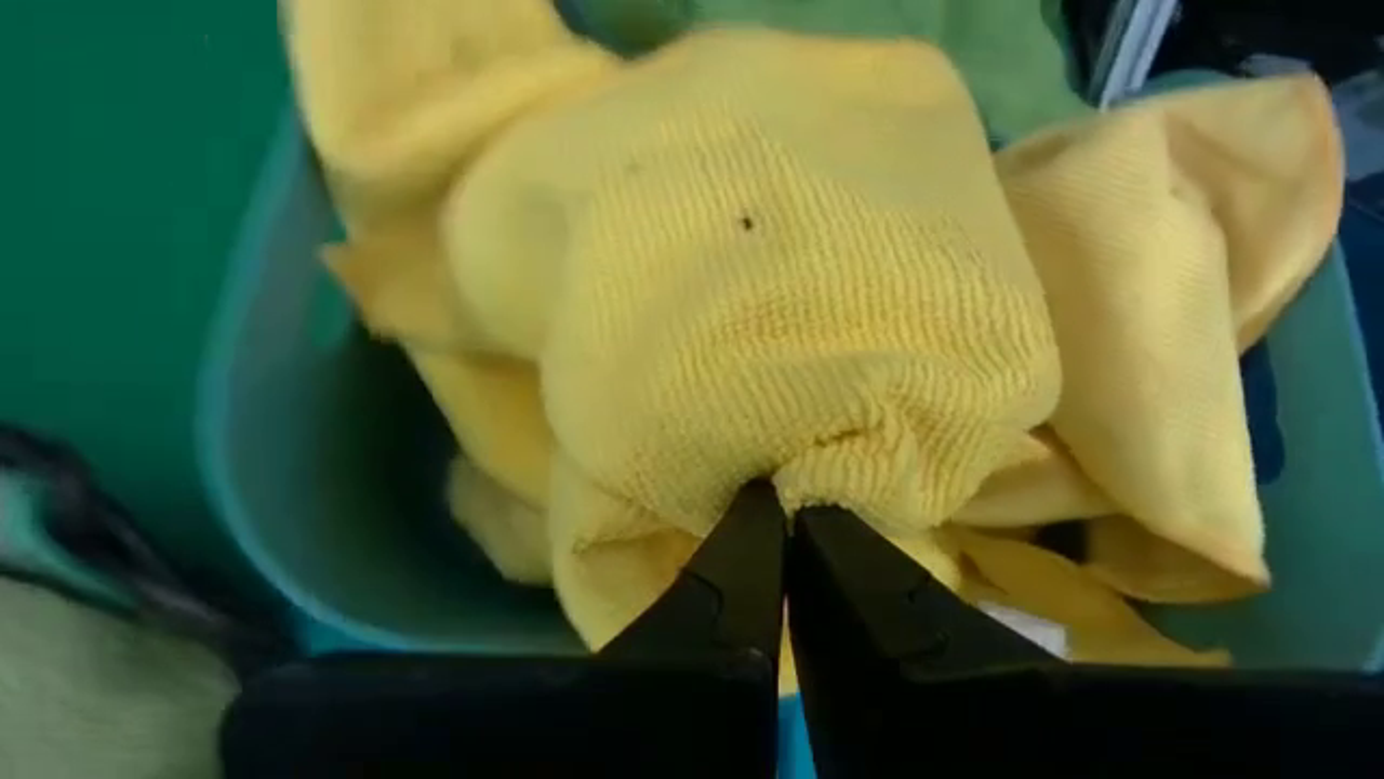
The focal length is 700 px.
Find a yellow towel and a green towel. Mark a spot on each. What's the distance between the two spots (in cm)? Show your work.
Yellow towel: pixel (714, 271), depth ≈ 11.8 cm
Green towel: pixel (1002, 40), depth ≈ 31.7 cm
Offset across the image ≈ 19.6 cm
Depth offset = 31.7 − 11.8 = 19.9 cm
Distance = √(offset across the image² + depth offset²) = √(19.6² + 19.9²) = 27.9 cm
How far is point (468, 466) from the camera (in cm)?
18.6
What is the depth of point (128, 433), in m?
0.231
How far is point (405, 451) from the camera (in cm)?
19.5
